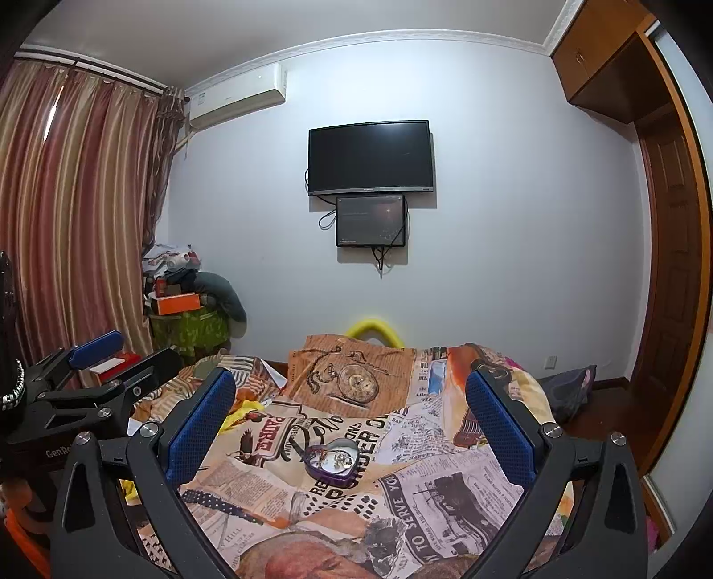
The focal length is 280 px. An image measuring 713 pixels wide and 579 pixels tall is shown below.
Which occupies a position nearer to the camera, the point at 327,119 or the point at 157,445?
the point at 157,445

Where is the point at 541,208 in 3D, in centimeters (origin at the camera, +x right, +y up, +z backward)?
(116.0, 51.3, -128.6)

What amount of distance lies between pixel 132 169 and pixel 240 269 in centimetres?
121.5

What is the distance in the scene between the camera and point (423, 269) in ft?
5.046

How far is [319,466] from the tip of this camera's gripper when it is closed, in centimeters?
39.2

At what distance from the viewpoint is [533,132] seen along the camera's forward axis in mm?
1200

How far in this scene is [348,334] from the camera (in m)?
1.678

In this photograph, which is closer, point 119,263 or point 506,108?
point 506,108

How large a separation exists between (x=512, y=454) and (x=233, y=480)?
471mm

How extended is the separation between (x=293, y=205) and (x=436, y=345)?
1.242 meters

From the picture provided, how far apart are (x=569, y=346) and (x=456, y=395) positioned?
1.346m

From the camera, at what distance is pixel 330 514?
290 mm

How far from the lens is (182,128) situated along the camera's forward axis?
5.838 ft

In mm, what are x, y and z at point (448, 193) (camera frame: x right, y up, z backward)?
(575, 574, -1426)

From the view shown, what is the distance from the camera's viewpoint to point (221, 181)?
69.44 inches

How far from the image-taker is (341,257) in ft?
5.394

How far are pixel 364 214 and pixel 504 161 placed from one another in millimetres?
918

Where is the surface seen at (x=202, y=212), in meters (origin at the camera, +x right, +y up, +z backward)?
(-1.108, 0.632, -1.842)

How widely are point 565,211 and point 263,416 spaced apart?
1.846 metres

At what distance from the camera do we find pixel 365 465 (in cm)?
43.6

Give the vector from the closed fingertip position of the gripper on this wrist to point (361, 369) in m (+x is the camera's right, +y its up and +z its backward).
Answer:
(0.042, -0.200, -0.714)

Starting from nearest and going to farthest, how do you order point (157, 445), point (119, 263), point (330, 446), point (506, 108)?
1. point (157, 445)
2. point (330, 446)
3. point (506, 108)
4. point (119, 263)

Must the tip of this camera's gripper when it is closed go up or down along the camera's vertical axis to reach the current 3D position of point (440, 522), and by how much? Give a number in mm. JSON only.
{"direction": "down", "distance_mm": 274}

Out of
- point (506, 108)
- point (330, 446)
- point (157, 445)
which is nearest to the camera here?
point (157, 445)

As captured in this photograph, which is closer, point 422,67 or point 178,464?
point 178,464

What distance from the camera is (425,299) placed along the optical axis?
156.4 centimetres

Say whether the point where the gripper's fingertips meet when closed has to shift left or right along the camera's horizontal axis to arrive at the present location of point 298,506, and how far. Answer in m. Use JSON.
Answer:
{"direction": "left", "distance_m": 0.078}
